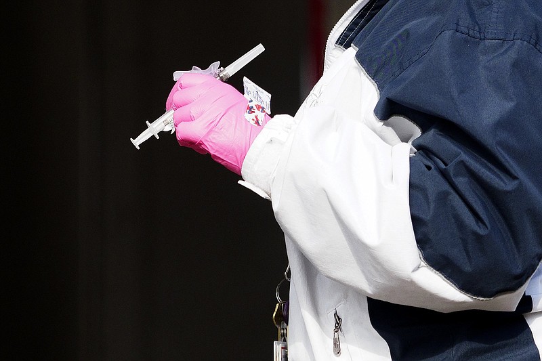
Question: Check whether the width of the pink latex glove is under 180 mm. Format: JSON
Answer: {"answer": true}

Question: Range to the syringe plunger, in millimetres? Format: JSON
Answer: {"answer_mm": 1058}

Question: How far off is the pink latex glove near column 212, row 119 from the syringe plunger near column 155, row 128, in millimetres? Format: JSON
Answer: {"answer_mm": 120}

